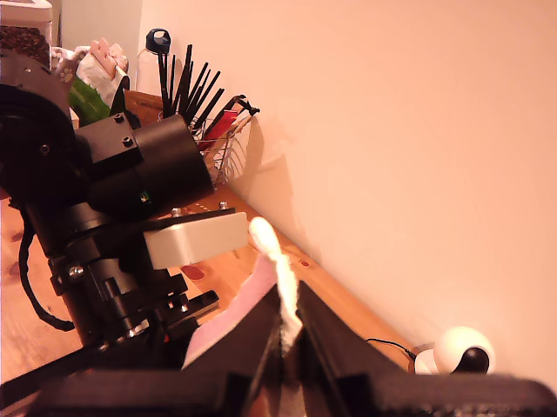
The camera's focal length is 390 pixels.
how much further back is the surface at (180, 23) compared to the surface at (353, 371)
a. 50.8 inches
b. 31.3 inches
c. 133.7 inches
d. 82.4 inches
b
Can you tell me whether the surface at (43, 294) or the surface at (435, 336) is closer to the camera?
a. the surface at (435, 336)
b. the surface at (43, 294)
b
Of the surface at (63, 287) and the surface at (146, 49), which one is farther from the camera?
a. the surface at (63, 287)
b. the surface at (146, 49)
b
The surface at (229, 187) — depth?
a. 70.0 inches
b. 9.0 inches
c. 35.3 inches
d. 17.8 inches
c
